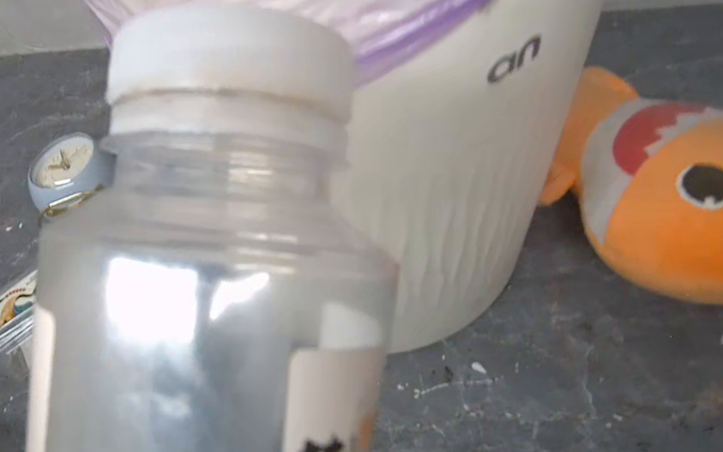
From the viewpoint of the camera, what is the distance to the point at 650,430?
0.397 meters

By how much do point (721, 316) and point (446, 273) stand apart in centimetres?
18.3

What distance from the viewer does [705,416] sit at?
401 millimetres

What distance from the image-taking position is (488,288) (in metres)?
0.414

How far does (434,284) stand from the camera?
361mm

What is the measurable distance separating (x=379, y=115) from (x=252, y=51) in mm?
165

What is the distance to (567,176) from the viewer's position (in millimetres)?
439

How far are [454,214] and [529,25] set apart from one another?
3.94 inches

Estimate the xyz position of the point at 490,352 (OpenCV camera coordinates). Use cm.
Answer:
(7.7, 7.9, 42.6)

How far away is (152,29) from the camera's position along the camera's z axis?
2.77 inches

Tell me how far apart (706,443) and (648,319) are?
7.2cm

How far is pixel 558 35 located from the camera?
0.820 feet

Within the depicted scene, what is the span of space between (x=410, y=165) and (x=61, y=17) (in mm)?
624

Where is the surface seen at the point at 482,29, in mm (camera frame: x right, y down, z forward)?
(37, -63, 218)

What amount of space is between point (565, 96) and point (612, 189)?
4.19 inches

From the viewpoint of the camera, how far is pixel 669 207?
0.374 metres

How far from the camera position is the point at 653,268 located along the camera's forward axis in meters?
0.384

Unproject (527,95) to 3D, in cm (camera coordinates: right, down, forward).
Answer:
(6.1, -5.0, 26.5)
